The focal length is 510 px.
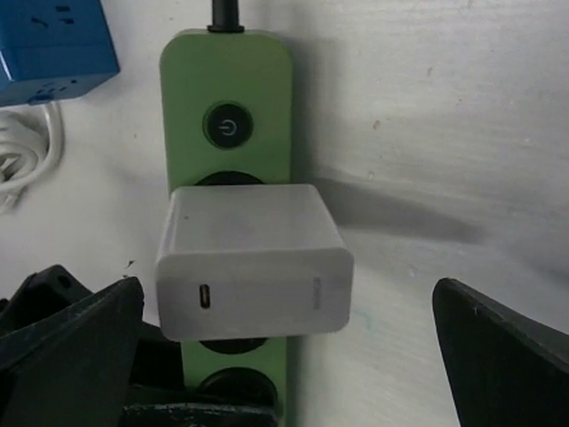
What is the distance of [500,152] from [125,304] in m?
0.117

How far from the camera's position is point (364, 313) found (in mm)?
207

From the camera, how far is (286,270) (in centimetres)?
13.8

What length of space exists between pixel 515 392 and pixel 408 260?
0.093 metres

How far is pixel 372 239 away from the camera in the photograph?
0.637 feet

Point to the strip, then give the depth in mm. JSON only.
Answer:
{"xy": [232, 81], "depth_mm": 172}

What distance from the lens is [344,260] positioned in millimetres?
139

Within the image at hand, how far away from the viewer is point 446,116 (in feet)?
0.528

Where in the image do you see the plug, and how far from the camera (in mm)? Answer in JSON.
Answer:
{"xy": [254, 261], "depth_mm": 137}

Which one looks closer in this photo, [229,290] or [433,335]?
[229,290]

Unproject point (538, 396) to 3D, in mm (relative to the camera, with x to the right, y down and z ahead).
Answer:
(44, 32, 85)

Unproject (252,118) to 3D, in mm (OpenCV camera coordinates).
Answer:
(-11, -33, 177)

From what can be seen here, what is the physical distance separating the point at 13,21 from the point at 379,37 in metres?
0.182

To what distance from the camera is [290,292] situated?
14.0 cm

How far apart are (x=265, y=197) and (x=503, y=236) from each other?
7.8cm

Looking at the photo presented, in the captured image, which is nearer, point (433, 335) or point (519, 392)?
point (519, 392)

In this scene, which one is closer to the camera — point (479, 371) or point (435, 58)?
point (479, 371)

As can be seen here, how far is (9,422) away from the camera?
0.080 metres

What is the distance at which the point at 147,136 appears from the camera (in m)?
0.282
